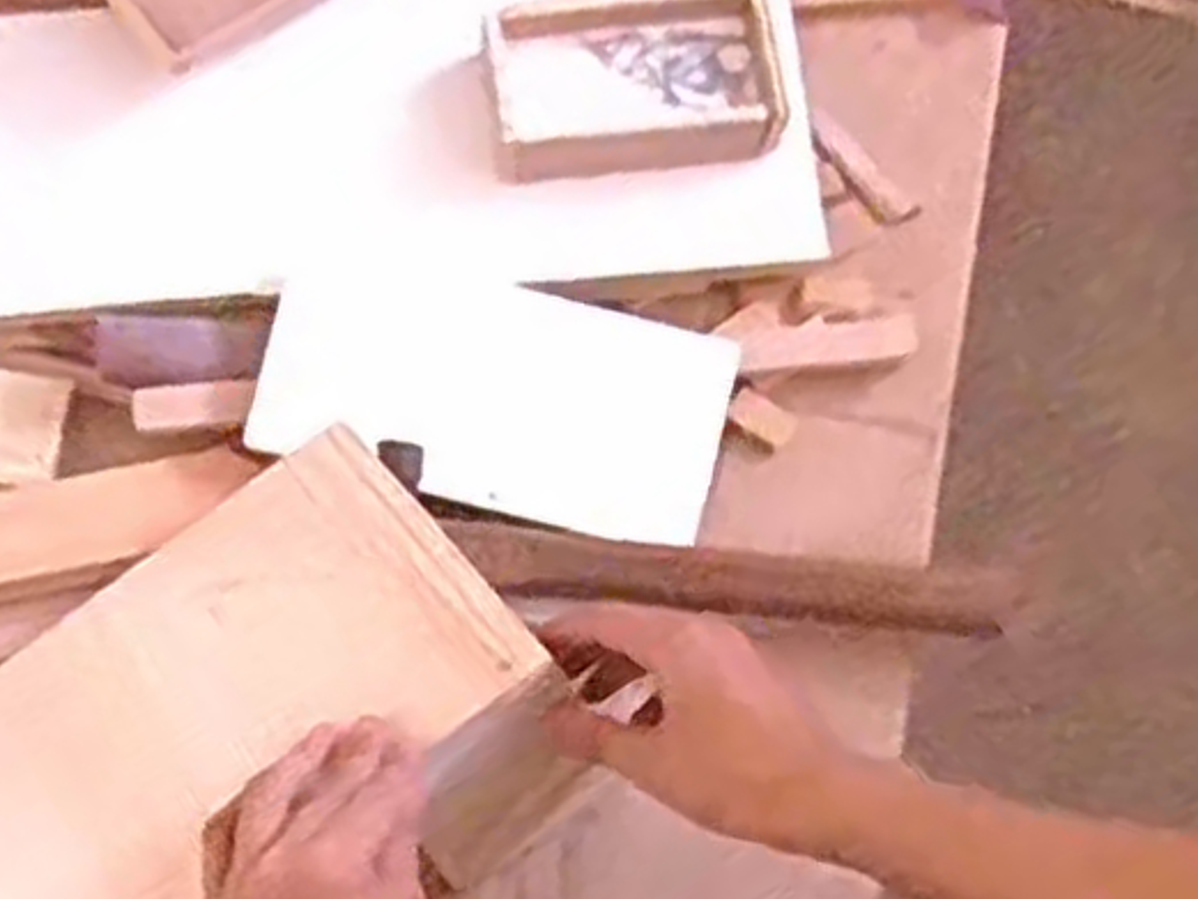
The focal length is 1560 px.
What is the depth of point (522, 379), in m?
0.77
